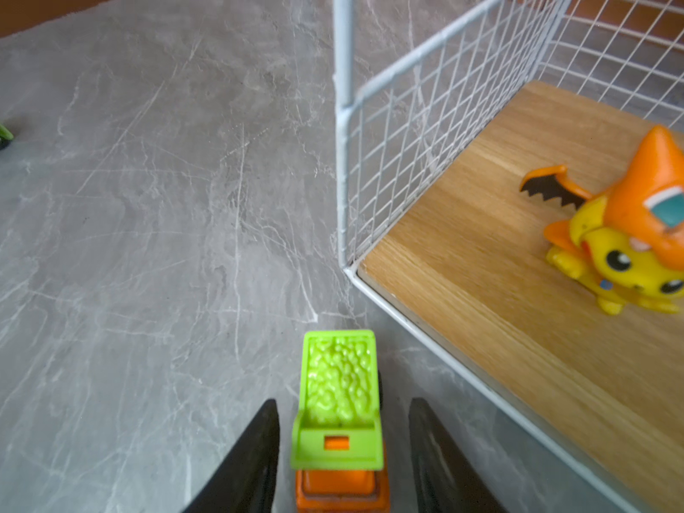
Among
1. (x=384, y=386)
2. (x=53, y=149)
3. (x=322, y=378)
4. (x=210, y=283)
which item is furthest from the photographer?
(x=53, y=149)

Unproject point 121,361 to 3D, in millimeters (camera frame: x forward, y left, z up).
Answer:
(127, 96, -43)

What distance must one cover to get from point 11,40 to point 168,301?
36.7 cm

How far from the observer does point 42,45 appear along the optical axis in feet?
0.909

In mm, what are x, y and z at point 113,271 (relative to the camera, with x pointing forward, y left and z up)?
(149, 117, -7)

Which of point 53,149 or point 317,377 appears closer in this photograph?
point 317,377

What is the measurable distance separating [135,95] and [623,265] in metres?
0.310

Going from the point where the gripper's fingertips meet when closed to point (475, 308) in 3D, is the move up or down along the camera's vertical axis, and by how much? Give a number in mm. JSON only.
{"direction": "up", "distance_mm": 28}

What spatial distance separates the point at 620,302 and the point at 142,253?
218 mm

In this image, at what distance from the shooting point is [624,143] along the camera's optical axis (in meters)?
0.164

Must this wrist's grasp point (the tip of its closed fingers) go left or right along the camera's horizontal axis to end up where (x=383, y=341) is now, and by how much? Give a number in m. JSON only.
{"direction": "right", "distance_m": 0.019}

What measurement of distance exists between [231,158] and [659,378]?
227 mm

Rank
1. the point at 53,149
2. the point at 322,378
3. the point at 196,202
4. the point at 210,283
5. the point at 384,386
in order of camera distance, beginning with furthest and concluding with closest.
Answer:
1. the point at 53,149
2. the point at 196,202
3. the point at 210,283
4. the point at 384,386
5. the point at 322,378

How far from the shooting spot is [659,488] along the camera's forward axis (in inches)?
3.54

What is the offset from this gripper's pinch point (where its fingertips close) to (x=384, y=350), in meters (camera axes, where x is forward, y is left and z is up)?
(0.029, -0.019, 0.010)

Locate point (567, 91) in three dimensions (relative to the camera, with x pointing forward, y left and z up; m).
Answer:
(0.191, -0.153, 0.105)

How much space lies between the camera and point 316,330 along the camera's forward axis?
0.427ft

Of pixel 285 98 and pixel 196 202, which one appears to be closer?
pixel 196 202

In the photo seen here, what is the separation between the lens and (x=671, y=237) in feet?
0.237

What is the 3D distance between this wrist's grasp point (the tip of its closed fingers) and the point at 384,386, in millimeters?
28

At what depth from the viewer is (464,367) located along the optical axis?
0.116 m

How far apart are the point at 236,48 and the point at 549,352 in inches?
12.36

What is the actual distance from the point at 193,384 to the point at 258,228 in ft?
0.249

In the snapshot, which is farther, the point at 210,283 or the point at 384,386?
the point at 210,283

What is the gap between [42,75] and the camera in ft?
0.812

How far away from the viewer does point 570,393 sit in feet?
0.338

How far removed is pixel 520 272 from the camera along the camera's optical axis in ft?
0.414
